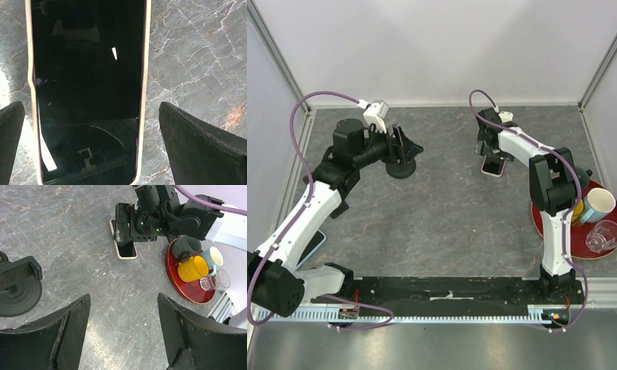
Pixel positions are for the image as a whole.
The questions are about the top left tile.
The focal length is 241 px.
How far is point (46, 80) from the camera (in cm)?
15.4
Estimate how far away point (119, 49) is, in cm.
15.3
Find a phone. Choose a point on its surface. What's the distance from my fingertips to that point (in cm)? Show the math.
Where the fingertips would meet: at (90, 107), depth ≈ 14.9 cm
Phone: at (87, 80), depth ≈ 15.7 cm
Ahead = object depth - fingertip depth = 15.7 - 14.9 = 0.8 cm
Right of the fingertips ≈ -0.2 cm
Down from the fingertips ≈ -1.6 cm
Total distance = sqrt(ahead^2 + right^2 + down^2) = sqrt(0.8^2 + (-0.2)^2 + (-1.6)^2) = 1.8 cm
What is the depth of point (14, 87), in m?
0.162
